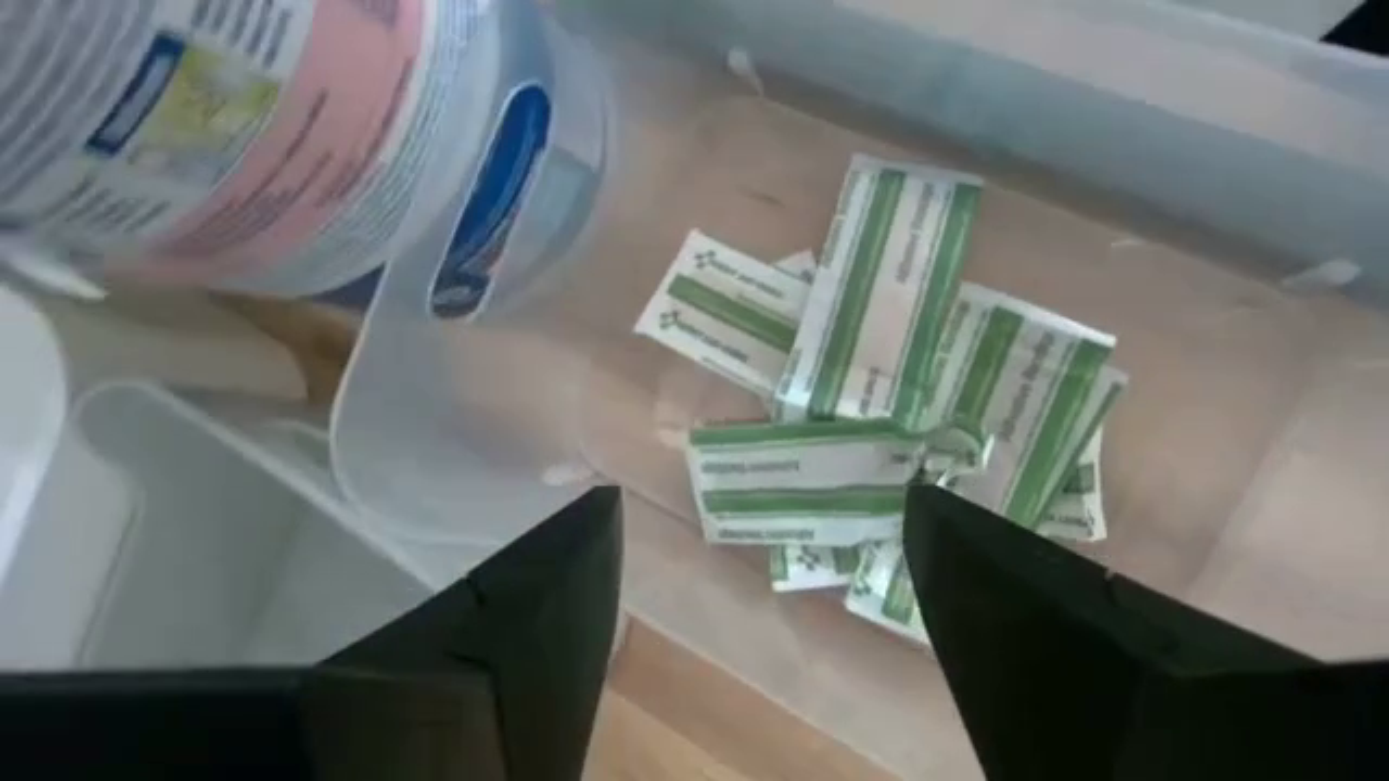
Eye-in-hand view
Q: Any idea how wide the green-and-white strip located at <721, 315> is, in millimeters?
A: 41 mm
Q: From this vantage point, how far off is the green-and-white strip located at <721, 315>, in millimeters?
A: 197 mm
